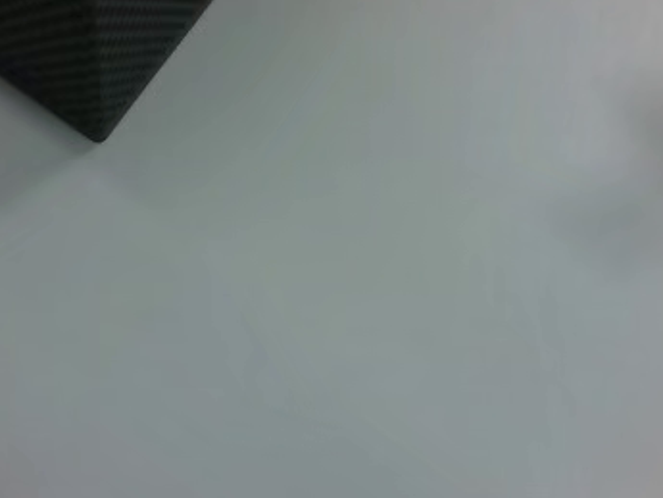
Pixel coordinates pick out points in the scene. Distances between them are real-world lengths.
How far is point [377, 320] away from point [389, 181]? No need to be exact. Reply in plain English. Point [389, 181] lies at a distance from point [377, 320] of about 28 mm.
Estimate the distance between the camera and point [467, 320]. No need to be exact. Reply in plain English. From the viewpoint of this photo, point [467, 320] is 225 mm away.
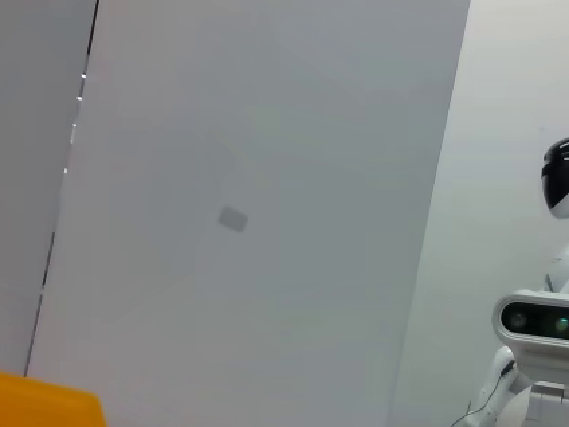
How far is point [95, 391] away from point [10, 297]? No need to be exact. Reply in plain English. Point [10, 297] lies at a distance from point [95, 391] of about 142 mm.
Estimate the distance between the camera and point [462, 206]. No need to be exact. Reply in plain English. From the viewpoint of this photo, point [462, 206] is 2696 mm away.
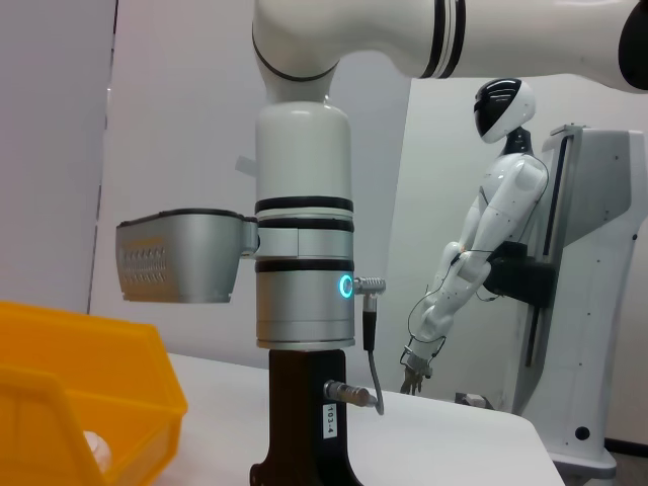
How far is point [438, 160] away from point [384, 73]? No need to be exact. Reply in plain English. Point [384, 73] lies at a distance from point [438, 160] of about 1892 mm.
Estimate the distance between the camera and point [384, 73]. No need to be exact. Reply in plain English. From the viewpoint of this photo, point [384, 73] is 805 mm away.
